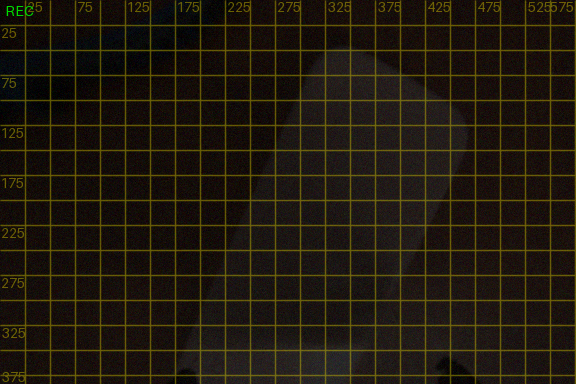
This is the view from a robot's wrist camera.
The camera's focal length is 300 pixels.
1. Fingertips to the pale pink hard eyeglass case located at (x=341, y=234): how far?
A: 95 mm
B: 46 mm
B: 46 mm
